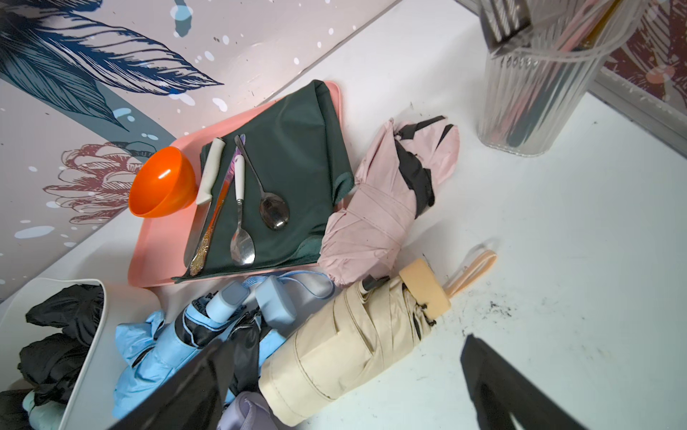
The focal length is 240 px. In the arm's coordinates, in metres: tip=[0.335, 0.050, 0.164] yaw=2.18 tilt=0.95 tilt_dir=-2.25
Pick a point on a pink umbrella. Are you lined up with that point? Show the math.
Pink umbrella: at (375, 213)
Where the gripper would land if lowered vertically: (397, 341)
Offset right in the picture ≈ -0.009 m
Offset up in the picture ≈ 0.099 m
Picture right, in the arm's axes = (cos(yaw), sin(yaw)) = (cos(2.18), sin(2.18)) = (-0.572, 0.820)
Picture up, in the arm's axes = (-sin(yaw), cos(yaw)) = (-0.820, -0.572)
Move = offset right * picture right + offset up * picture up = -0.009 * (-0.572, 0.820) + 0.099 * (-0.820, -0.572) = (-0.076, -0.064) m
Goal = tip + move = (0.335, 0.050) + (-0.076, -0.064) = (0.259, -0.014) m
Length of the move = sqrt((-0.076)^2 + (-0.064)^2) = 0.099 m
Lined up (within 0.02 m)? 0.099 >= 0.02, so no
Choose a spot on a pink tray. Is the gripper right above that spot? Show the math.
Pink tray: at (155, 252)
Where the gripper would land if lowered vertically: (397, 341)
Offset right in the picture ≈ -0.397 m
Offset up in the picture ≈ 0.115 m
Picture right, in the arm's axes = (cos(yaw), sin(yaw)) = (cos(2.18), sin(2.18)) = (-0.572, 0.820)
Picture up, in the arm's axes = (-sin(yaw), cos(yaw)) = (-0.820, -0.572)
Move = offset right * picture right + offset up * picture up = -0.397 * (-0.572, 0.820) + 0.115 * (-0.820, -0.572) = (0.133, -0.391) m
Goal = tip + move = (0.335, 0.050) + (0.133, -0.391) = (0.468, -0.341) m
Length of the move = sqrt(0.133^2 + (-0.391)^2) = 0.413 m
Lined up (within 0.02 m)? 0.413 >= 0.02, so no
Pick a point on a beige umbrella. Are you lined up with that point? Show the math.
Beige umbrella: at (327, 364)
Where the gripper would land if lowered vertically: (397, 341)
Offset right in the picture ≈ -0.054 m
Offset up in the picture ≈ -0.016 m
Picture right, in the arm's axes = (cos(yaw), sin(yaw)) = (cos(2.18), sin(2.18)) = (-0.572, 0.820)
Picture up, in the arm's axes = (-sin(yaw), cos(yaw)) = (-0.820, -0.572)
Move = offset right * picture right + offset up * picture up = -0.054 * (-0.572, 0.820) + (-0.016) * (-0.820, -0.572) = (0.044, -0.035) m
Goal = tip + move = (0.335, 0.050) + (0.044, -0.035) = (0.379, 0.015) m
Length of the move = sqrt(0.044^2 + (-0.035)^2) = 0.056 m
Lined up (within 0.02 m)? 0.056 >= 0.02, so no
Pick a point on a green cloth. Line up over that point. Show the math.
Green cloth: at (297, 149)
Where the gripper would land if lowered vertically: (397, 341)
Offset right in the picture ≈ -0.125 m
Offset up in the picture ≈ 0.223 m
Picture right, in the arm's axes = (cos(yaw), sin(yaw)) = (cos(2.18), sin(2.18)) = (-0.572, 0.820)
Picture up, in the arm's axes = (-sin(yaw), cos(yaw)) = (-0.820, -0.572)
Move = offset right * picture right + offset up * picture up = -0.125 * (-0.572, 0.820) + 0.223 * (-0.820, -0.572) = (-0.111, -0.230) m
Goal = tip + move = (0.335, 0.050) + (-0.111, -0.230) = (0.224, -0.180) m
Length of the move = sqrt((-0.111)^2 + (-0.230)^2) = 0.255 m
Lined up before moving (within 0.02 m)? 0.255 >= 0.02, so no
